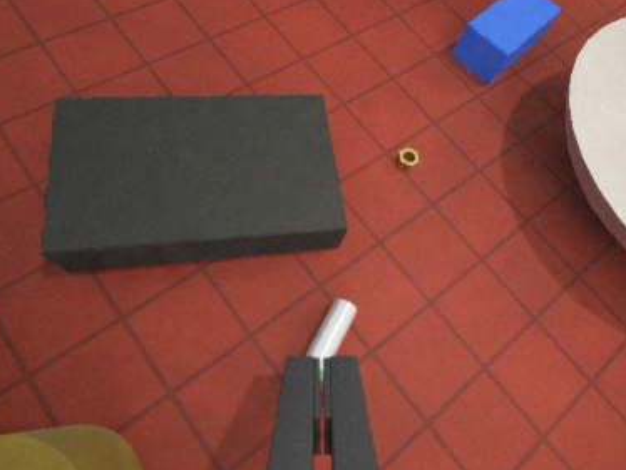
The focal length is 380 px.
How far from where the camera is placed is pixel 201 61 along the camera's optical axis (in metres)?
0.211

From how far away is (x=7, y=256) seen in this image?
0.524ft

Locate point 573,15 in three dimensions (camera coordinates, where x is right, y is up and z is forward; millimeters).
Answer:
(178, 149, 262)

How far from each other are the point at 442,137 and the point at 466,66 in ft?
0.182

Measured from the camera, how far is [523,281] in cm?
17.9

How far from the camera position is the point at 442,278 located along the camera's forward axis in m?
0.175

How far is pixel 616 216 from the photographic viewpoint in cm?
15.4

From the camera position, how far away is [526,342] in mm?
167

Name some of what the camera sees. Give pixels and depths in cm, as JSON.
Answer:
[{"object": "box", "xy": [188, 179], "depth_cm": 15.6}, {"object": "battery", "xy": [332, 330], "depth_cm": 15.0}, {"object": "block", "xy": [504, 32], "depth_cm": 21.3}, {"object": "nut", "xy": [410, 156], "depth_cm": 19.8}]

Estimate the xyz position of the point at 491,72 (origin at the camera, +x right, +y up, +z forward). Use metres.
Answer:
(0.102, 0.092, 0.220)

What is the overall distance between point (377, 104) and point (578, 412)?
17.8 cm

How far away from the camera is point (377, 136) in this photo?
0.204 meters

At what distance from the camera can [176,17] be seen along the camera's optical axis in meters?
0.221

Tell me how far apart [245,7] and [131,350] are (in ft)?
0.637

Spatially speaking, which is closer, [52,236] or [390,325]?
[52,236]

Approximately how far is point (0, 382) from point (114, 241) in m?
0.065
